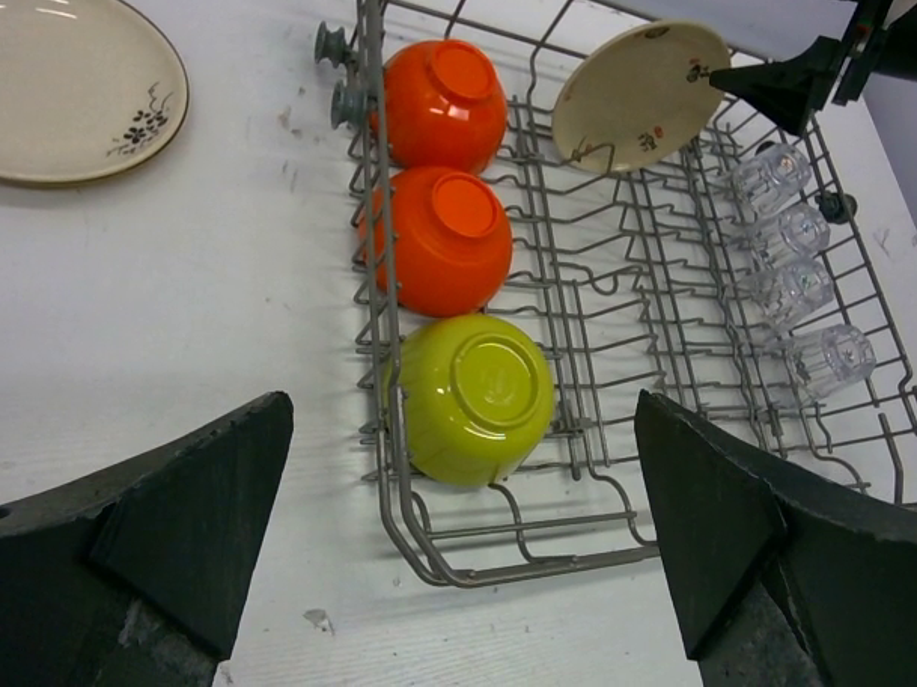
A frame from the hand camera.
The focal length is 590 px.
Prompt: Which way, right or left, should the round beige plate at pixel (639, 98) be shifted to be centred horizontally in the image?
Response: left

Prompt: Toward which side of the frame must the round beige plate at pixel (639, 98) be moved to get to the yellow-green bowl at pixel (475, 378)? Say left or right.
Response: left

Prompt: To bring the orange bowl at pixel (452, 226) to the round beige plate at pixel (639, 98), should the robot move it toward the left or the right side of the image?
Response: right

